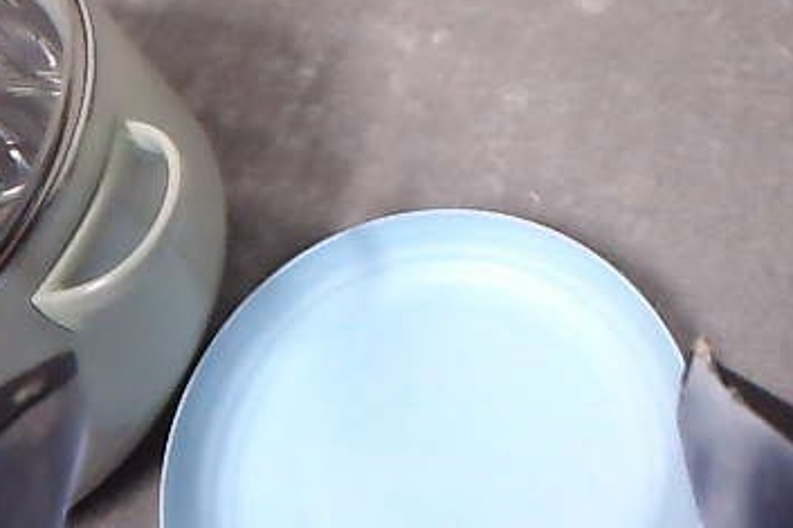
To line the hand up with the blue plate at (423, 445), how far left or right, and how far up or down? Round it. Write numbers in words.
Two centimetres to the right / sixteen centimetres down
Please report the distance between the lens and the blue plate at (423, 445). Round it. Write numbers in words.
Thirty-nine centimetres
